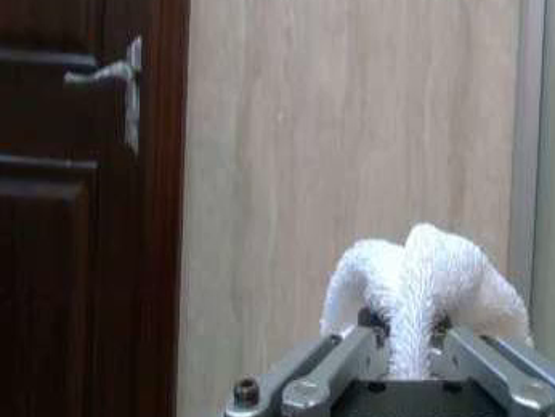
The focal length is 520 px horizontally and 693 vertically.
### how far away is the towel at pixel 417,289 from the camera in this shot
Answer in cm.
18.6 cm

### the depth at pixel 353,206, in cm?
77.9 cm

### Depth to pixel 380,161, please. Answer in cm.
76.7 cm

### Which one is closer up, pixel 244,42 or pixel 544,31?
Pixel 544,31

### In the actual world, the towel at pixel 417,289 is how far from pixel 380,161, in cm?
59.5 cm

